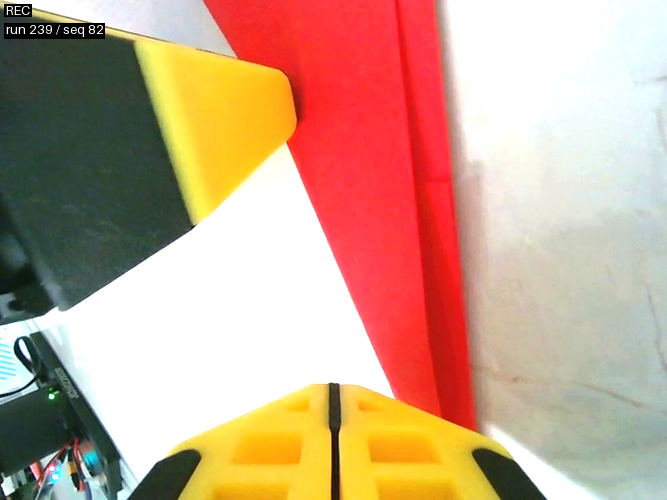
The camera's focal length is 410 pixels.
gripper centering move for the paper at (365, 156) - 7 millimeters to the right, 51 millimeters up
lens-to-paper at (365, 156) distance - 94 millimeters
